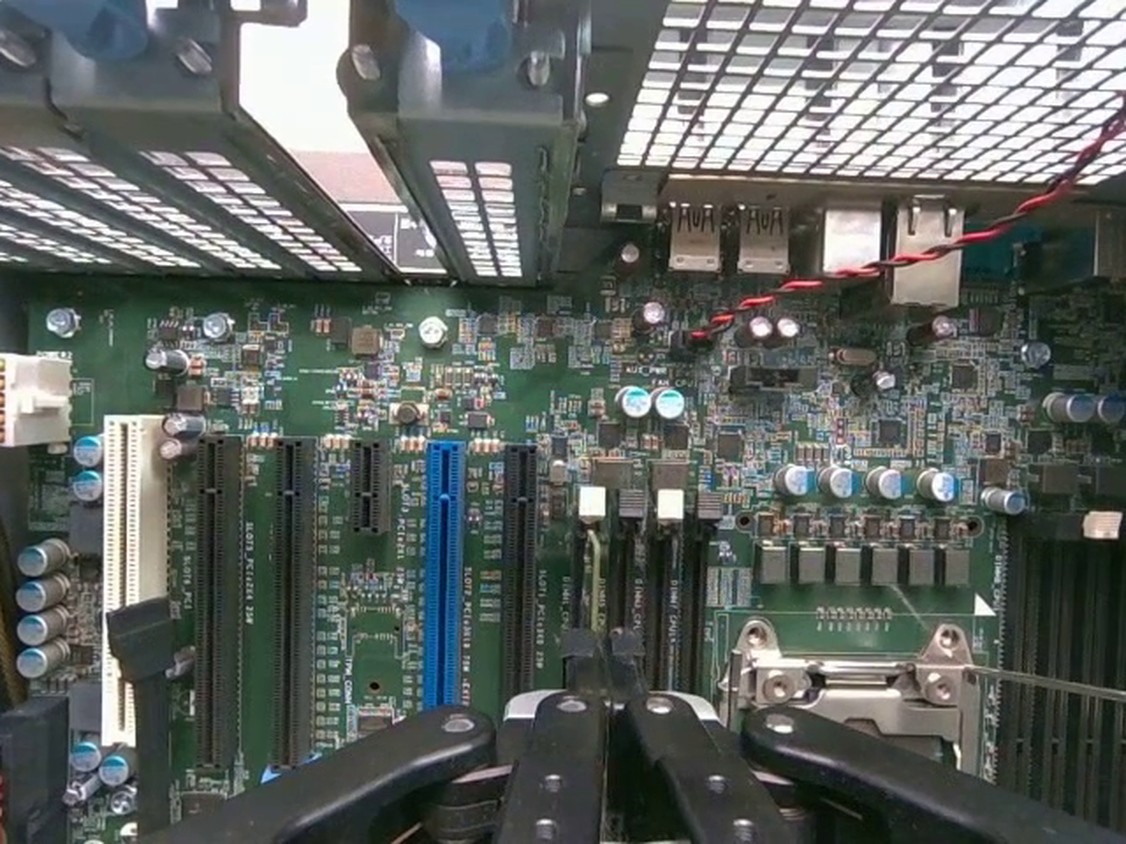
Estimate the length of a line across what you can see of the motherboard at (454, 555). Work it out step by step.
Real span ≈ 27.0 cm
Edge pixels: (45, 561), (1007, 549)
Span in the image = √((1007 − 45)² + (561 − 549)²) = 962 px
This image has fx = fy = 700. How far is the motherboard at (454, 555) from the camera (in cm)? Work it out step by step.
Depth = focal length × real span ÷ span in the image = 700 × 27.0 ÷ 962 = 19.6 cm
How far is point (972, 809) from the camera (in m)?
0.080
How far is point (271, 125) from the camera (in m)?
0.090
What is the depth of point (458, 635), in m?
0.192
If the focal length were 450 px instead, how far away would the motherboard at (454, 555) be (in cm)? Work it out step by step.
Depth = focal length × real span ÷ span in the image = 450 × 27.0 ÷ 962 = 12.6 cm
